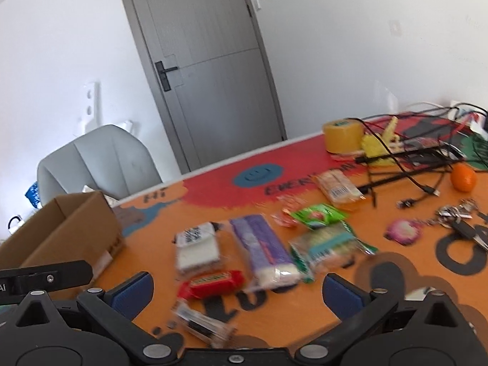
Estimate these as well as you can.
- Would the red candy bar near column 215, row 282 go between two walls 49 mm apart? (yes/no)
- yes
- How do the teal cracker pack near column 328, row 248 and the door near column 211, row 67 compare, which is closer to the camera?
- the teal cracker pack
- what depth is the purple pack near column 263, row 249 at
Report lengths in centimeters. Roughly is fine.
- 27 cm
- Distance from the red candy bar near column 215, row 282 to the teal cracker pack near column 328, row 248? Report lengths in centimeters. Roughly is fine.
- 12 cm
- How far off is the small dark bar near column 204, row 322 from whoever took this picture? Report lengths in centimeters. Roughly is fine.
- 22 cm
